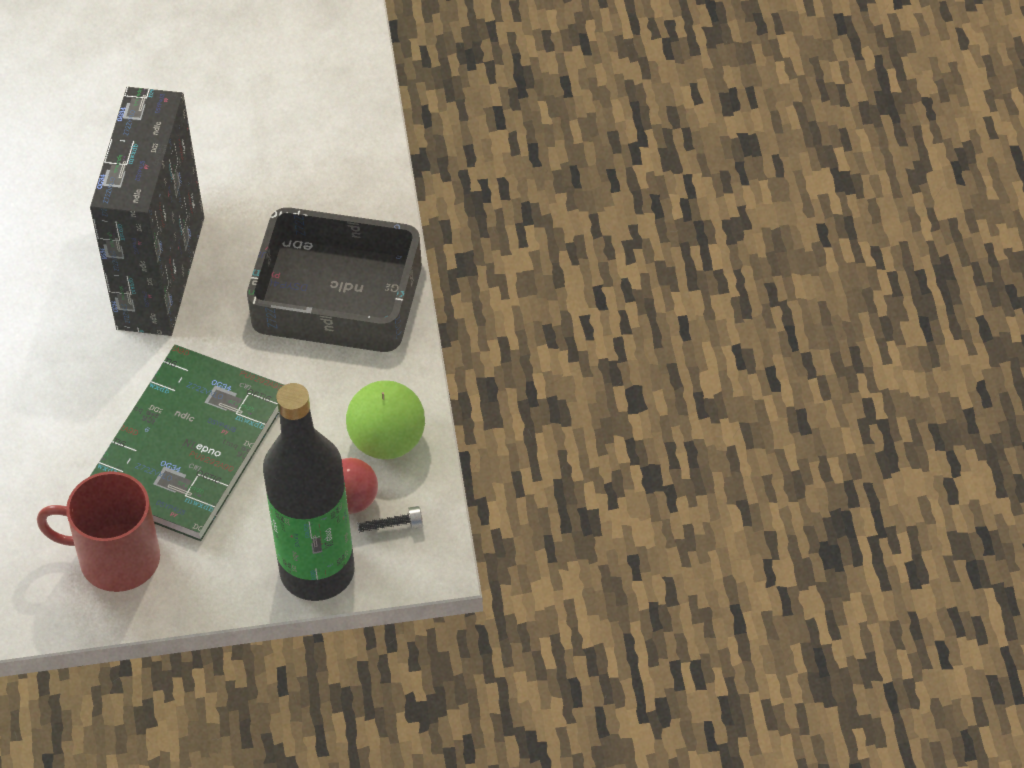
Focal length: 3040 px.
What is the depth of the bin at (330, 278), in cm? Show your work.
True size ≈ 17.1 cm
Endpoints: (254, 267), (414, 291)
Size in pixels = √((414 − 254)² + (291 − 267)²) = 162 px
Depth = focal length × true size ÷ size in pixels = 3040 × 17.1 ÷ 162 = 320.9 cm
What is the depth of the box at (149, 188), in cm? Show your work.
True size ≈ 26.3 cm
Endpoints: (133, 331), (161, 90)
Size in pixels = √((161 − 133)² + (331 − 90)²) = 243 px
Depth = focal length × true size ÷ size in pixels = 3040 × 26.3 ÷ 243 = 329.0 cm
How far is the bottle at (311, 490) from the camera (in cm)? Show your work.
True size ≈ 7.3 cm
Endpoints: (267, 497), (344, 486)
Size in pixels = √((344 − 267)² + (497 − 486)²) = 78 px
Depth = focal length × true size ÷ size in pixels = 3040 × 7.3 ÷ 78 = 284.5 cm
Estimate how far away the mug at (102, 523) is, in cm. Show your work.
True size ≈ 12.0 cm
Endpoints: (76, 486), (144, 582)
Size in pixels = √((144 − 76)² + (582 − 486)²) = 118 px
Depth = focal length × true size ÷ size in pixels = 3040 × 12.0 ÷ 118 = 309.2 cm
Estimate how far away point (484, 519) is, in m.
4.213
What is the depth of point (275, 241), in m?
3.270
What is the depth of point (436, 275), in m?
4.462
